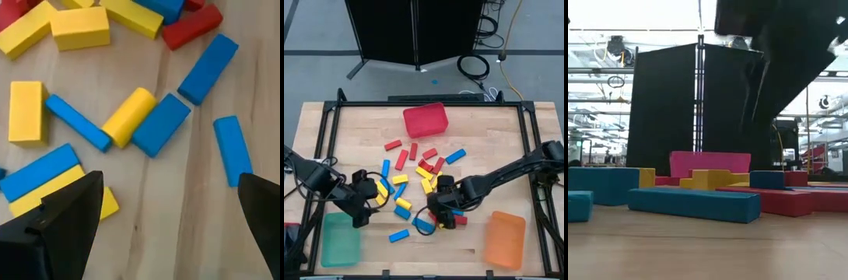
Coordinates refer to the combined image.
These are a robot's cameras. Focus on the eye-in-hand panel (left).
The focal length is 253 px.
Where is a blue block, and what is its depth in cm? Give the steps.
Pixel: (231, 149)
Edges: (221, 154), (246, 147)
Span in pixels = √((246 - 221)² + (154 - 147)²) = 26 px
Real span ≈ 2.9 cm
Depth = focal length · real span / span in pixels = 253 · 2.9 / 26 = 28.2 cm
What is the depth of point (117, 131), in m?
0.249
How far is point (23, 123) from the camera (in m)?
0.240
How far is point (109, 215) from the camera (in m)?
0.249
